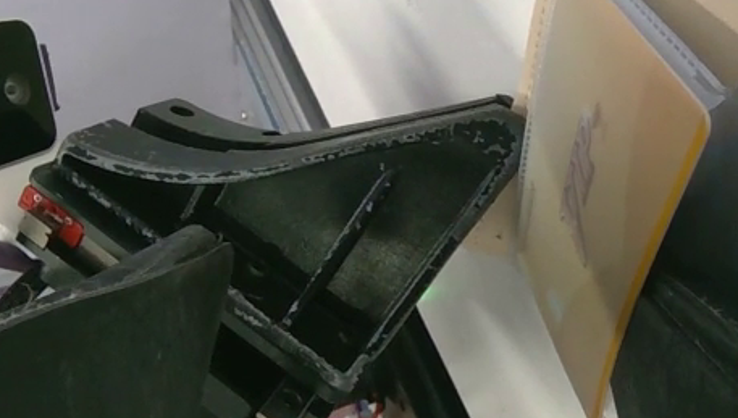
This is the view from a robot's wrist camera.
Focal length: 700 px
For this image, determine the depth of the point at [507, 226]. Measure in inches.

8.0 in

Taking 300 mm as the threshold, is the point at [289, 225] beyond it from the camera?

no

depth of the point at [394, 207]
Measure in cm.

18.1 cm

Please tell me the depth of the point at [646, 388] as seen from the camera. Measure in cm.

11.4 cm

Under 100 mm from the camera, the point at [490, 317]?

no

